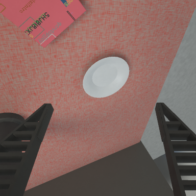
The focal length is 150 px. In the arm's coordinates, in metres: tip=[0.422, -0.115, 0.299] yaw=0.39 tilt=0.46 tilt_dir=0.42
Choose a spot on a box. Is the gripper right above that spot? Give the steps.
Box: pixel (41, 3)
Going straight down, the gripper lands at: (46, 2)
Offset right in the image: about -0.009 m
Offset up in the image: about -0.001 m
Image right, in the arm's axes = (cos(yaw), sin(yaw)) = (cos(0.39), sin(0.39)) = (0.925, 0.380)
Image up, in the arm's axes = (-sin(yaw), cos(yaw)) = (-0.380, 0.925)
Move = offset right * image right + offset up * image up = -0.009 * (0.925, 0.380) + (-0.001) * (-0.380, 0.925) = (-0.008, -0.004) m
New position = tip + move = (0.422, -0.115) + (-0.008, -0.004) = (0.414, -0.119) m
Length of the move = sqrt((-0.008)^2 + (-0.004)^2) = 0.009 m
Lined up (within 0.02 m)? 0.009 < 0.02, so yes
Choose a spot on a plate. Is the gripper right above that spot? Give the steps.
Plate: pixel (105, 77)
Going straight down, the gripper lands at: (46, 2)
Offset right in the image: about 0.100 m
Offset up in the image: about -0.217 m
Image right, in the arm's axes = (cos(yaw), sin(yaw)) = (cos(0.39), sin(0.39)) = (0.925, 0.380)
Image up, in the arm's axes = (-sin(yaw), cos(yaw)) = (-0.380, 0.925)
Move = offset right * image right + offset up * image up = 0.100 * (0.925, 0.380) + (-0.217) * (-0.380, 0.925) = (0.175, -0.163) m
New position = tip + move = (0.422, -0.115) + (0.175, -0.163) = (0.597, -0.278) m
Length of the move = sqrt(0.175^2 + (-0.163)^2) = 0.239 m
Lined up (within 0.02 m)? 0.239 >= 0.02, so no
